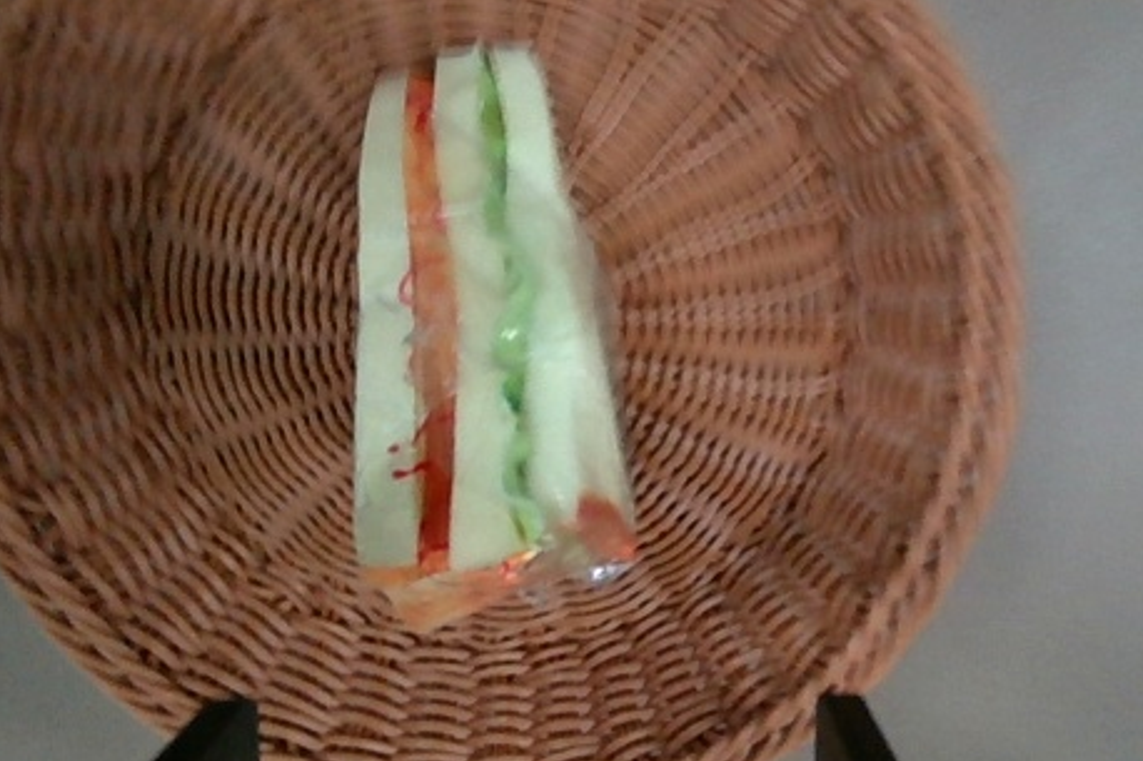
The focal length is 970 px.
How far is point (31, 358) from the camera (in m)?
0.272
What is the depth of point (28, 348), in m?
0.271
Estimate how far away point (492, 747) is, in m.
0.292
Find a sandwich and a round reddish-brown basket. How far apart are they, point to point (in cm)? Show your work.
Sandwich: at (487, 340), depth: about 20.7 cm
Round reddish-brown basket: at (829, 265), depth: about 29.3 cm
Offset across the image: about 8.9 cm
Depth offset = 29.3 - 20.7 = 8.6 cm
Straight-line distance = sqrt(offset across the image^2 + depth offset^2) = sqrt(8.9^2 + 8.6^2) = 12.4 cm
